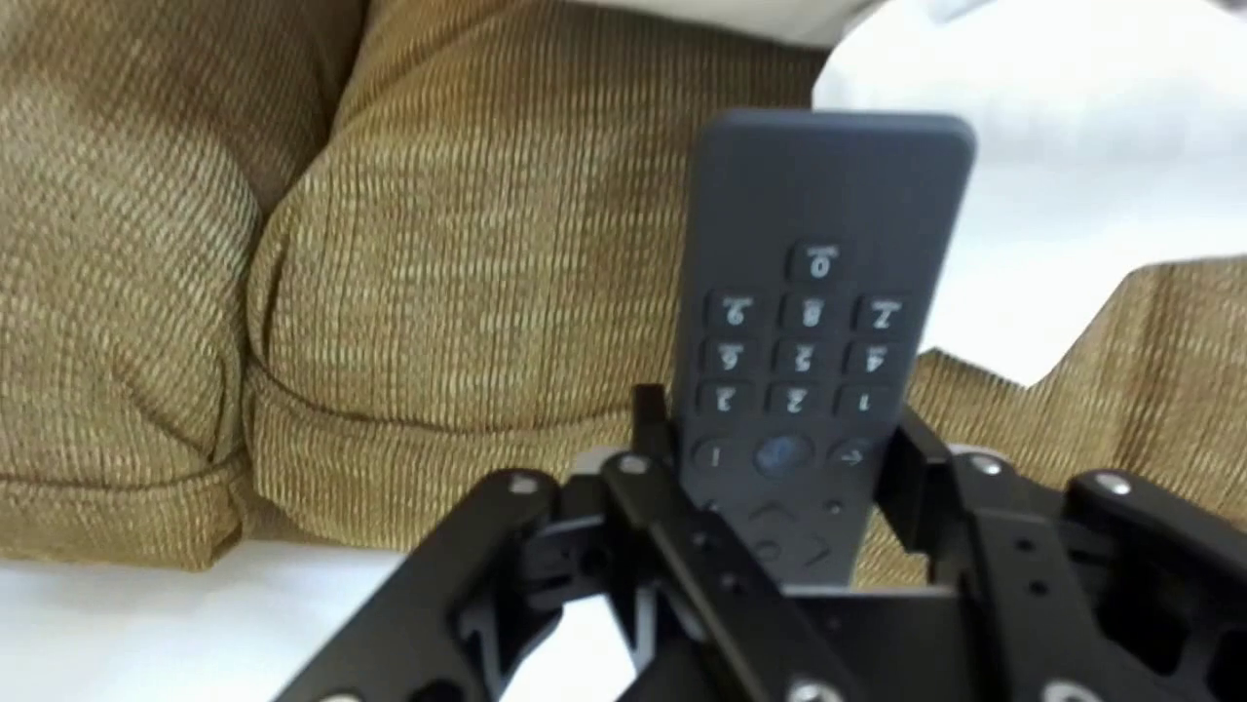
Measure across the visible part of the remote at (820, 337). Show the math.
Actual span: about 4.6 cm
Endpoints: (681, 298), (912, 364)
Span in pixels = sqrt((912 - 681)^2 + (364 - 298)^2) = 240 px
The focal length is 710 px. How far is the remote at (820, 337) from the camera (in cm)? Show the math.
Depth = focal length * actual span / span in pixels = 710 * 4.6 / 240 = 13.6 cm
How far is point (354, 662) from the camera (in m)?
0.081
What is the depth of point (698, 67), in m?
0.285
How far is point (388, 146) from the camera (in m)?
0.279
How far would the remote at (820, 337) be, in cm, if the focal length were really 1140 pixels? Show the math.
Depth = focal length * actual span / span in pixels = 1140 * 4.6 / 240 = 21.9 cm
